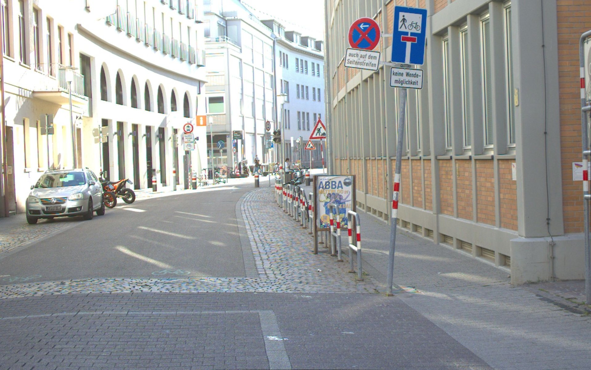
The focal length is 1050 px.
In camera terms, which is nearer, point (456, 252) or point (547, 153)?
point (547, 153)

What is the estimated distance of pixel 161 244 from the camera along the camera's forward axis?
62.4ft

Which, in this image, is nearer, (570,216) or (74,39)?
(570,216)

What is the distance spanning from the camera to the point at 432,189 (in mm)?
18547

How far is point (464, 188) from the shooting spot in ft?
52.5

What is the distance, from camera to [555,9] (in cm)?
1206

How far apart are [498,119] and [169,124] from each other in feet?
186

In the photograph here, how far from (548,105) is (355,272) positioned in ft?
12.0

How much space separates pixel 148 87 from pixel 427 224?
4705 centimetres

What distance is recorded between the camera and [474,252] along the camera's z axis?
15.5 m

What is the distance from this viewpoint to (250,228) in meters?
23.2

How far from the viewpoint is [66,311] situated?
35.4 feet

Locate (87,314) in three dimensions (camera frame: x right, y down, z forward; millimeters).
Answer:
(-2076, 1332, 10625)

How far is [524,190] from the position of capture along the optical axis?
1261 centimetres

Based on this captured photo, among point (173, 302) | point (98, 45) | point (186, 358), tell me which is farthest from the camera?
point (98, 45)

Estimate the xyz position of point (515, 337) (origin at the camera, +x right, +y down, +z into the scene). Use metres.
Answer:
(1.91, 1.33, 9.05)

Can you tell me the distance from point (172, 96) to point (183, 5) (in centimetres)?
732

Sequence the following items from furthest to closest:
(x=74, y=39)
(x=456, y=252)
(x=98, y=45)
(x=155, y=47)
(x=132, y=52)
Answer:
(x=155, y=47) > (x=132, y=52) > (x=98, y=45) > (x=74, y=39) > (x=456, y=252)

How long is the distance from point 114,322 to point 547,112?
5463mm

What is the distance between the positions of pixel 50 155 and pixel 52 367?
31.5 metres

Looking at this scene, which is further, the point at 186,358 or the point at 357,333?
the point at 357,333

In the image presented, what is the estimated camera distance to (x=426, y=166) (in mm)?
19230

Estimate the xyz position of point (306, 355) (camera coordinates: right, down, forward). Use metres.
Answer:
(0.10, 1.34, 8.18)
